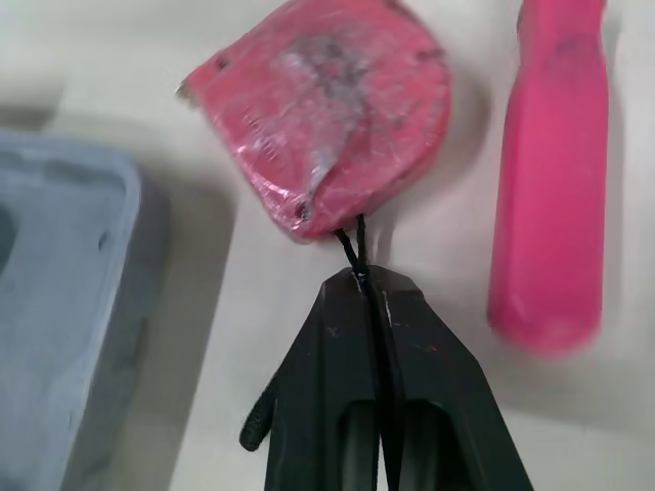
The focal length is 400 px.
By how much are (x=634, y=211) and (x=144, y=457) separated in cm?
13.2

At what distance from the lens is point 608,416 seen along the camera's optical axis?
85 millimetres

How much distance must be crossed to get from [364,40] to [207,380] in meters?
0.09

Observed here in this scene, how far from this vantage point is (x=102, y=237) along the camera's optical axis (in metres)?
0.11

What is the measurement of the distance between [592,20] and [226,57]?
0.09 metres

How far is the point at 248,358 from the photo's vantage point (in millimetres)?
103

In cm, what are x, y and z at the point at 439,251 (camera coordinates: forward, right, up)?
(9.8, 2.7, -0.1)

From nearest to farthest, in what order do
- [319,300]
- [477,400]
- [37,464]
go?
[477,400]
[319,300]
[37,464]

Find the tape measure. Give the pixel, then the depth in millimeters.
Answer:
(329,113), 93 millimeters

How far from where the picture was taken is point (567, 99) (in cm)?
8.6

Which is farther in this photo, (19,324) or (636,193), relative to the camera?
(19,324)

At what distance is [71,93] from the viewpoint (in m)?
0.13

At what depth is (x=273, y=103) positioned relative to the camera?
3.76 inches

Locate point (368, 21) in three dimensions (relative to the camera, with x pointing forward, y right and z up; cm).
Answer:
(9.6, 1.0, 5.3)

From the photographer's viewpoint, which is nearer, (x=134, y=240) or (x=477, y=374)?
(x=477, y=374)

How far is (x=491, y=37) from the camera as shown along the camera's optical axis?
10.6cm

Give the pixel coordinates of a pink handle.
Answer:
[548,175]

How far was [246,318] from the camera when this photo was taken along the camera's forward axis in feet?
0.34

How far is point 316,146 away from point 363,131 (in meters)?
0.01
